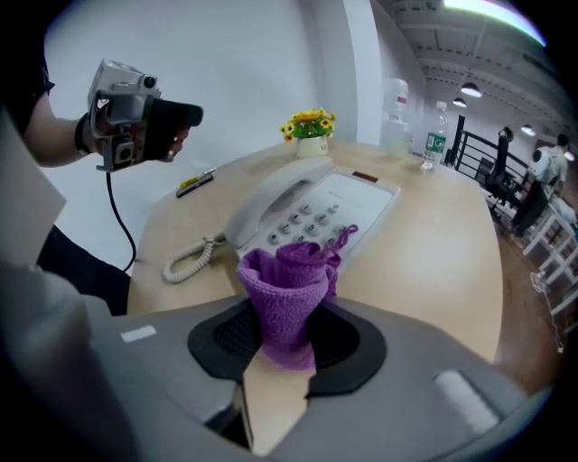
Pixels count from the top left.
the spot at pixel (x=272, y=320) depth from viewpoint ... 0.075 meters
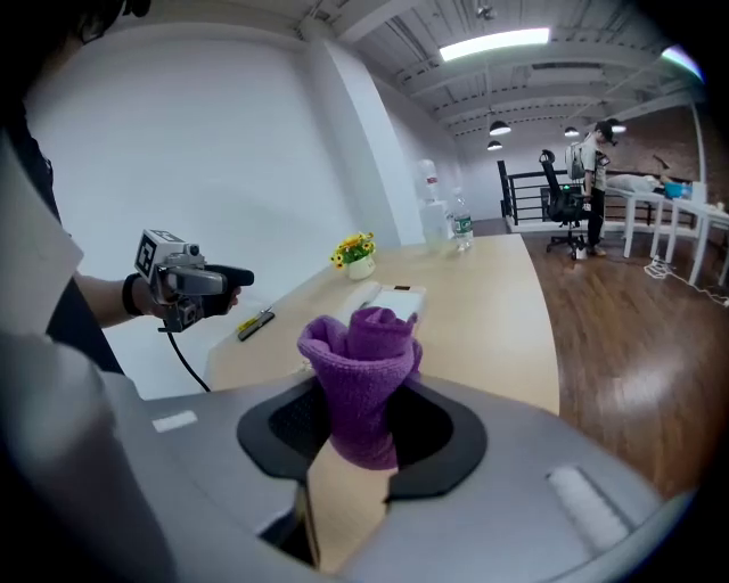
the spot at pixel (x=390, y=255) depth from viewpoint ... 0.846 meters
